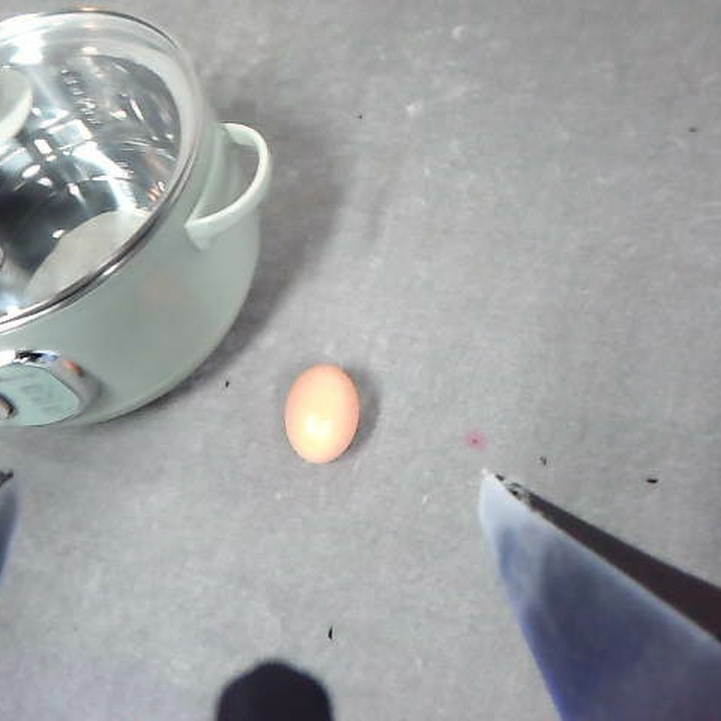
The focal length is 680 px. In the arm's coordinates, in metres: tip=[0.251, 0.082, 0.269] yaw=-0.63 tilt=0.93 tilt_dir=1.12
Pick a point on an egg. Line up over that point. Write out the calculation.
Egg: at (322, 412)
Spot straight below the gripper: (376, 659)
Error right in the picture ≈ -0.017 m
Error up in the picture ≈ 0.122 m
Picture right, in the arm's axes = (cos(yaw), sin(yaw)) = (cos(-0.63), sin(-0.63)) = (0.808, -0.589)
Picture up, in the arm's axes = (-sin(yaw), cos(yaw)) = (0.589, 0.808)
Move = error right × picture right + error up × picture up = -0.017 × (0.808, -0.589) + 0.122 × (0.589, 0.808) = (0.058, 0.109) m
New position = tip + move = (0.251, 0.082) + (0.058, 0.109) = (0.309, 0.191) m
Distance to move = √(0.058² + 0.109²) = 0.123 m
Lined up before moving (within 0.02 m)? 0.123 ≥ 0.02, so no
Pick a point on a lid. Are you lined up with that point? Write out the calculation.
Lid: at (32, 150)
Spot straight below the gripper: (376, 659)
Error right in the picture ≈ -0.195 m
Error up in the picture ≈ 0.305 m
Picture right, in the arm's axes = (cos(yaw), sin(yaw)) = (cos(-0.63), sin(-0.63)) = (0.808, -0.589)
Picture up, in the arm's axes = (-sin(yaw), cos(yaw)) = (0.589, 0.808)
Move = error right × picture right + error up × picture up = -0.195 × (0.808, -0.589) + 0.305 × (0.589, 0.808) = (0.022, 0.361) m
New position = tip + move = (0.251, 0.082) + (0.022, 0.361) = (0.273, 0.443) m
Distance to move = √(0.022² + 0.361²) = 0.362 m
Lined up (within 0.02 m)? 0.362 ≥ 0.02, so no
